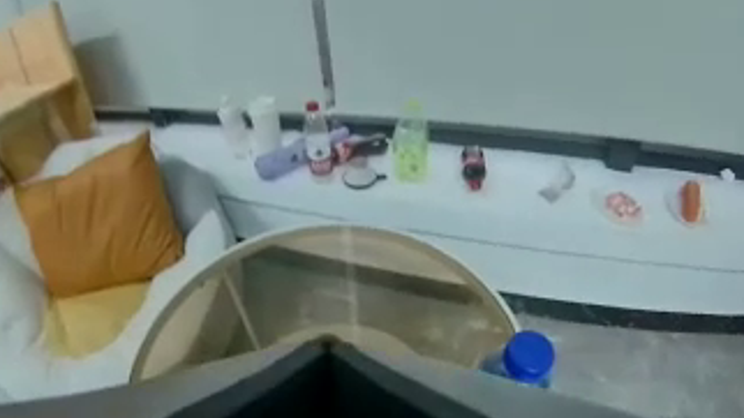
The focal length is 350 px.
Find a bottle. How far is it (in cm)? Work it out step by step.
Pixel: (410, 142)
Edge pixels: (411, 102), (411, 181)
Size in the image = 181 − 102 = 79 px
Real size ≈ 19.8 cm
Depth = focal length × real size ÷ size in the image = 350 × 19.8 ÷ 79 = 87.7 cm
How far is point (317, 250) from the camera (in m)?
0.710
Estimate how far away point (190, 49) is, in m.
1.108
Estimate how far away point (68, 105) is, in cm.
107.8
